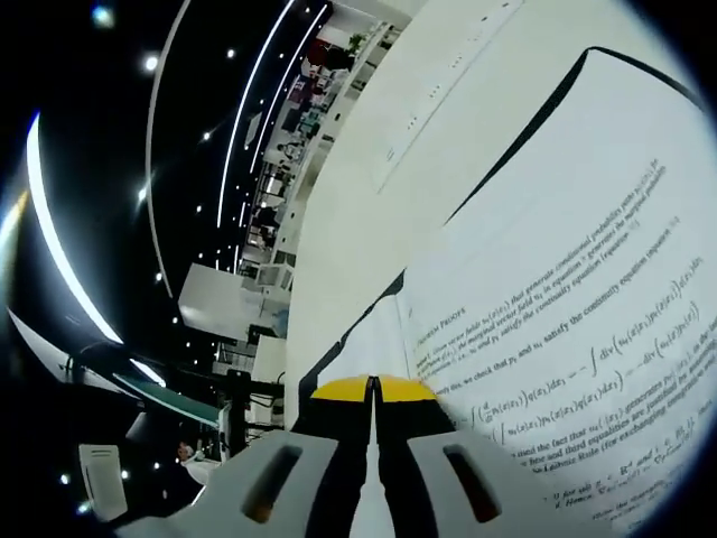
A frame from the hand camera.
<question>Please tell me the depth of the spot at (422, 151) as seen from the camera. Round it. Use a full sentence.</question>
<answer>The spot at (422, 151) sits 0.17 metres from the camera.</answer>
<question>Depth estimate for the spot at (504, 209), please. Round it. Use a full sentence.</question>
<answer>The camera is separated from the spot at (504, 209) by 0.08 metres.</answer>
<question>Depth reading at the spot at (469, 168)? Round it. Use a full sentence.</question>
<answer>The camera sees the spot at (469, 168) at a depth of 0.12 metres.</answer>
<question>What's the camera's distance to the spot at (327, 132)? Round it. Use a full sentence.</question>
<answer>The distance from the camera to the spot at (327, 132) is 1.82 metres.</answer>
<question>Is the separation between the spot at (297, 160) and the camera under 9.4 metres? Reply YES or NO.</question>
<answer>YES.</answer>
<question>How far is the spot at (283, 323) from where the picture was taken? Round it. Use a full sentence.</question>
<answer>Seen from the camera, the spot at (283, 323) lies at a depth of 3.66 metres.</answer>
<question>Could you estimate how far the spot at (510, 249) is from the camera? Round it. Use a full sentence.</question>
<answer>In this image, the depth of the spot at (510, 249) is roughly 0.08 metres.</answer>
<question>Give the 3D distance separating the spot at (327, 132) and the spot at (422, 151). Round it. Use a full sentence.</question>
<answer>The estimated distance from the spot at (422, 151) to the spot at (327, 132) is 2.06 metres.</answer>
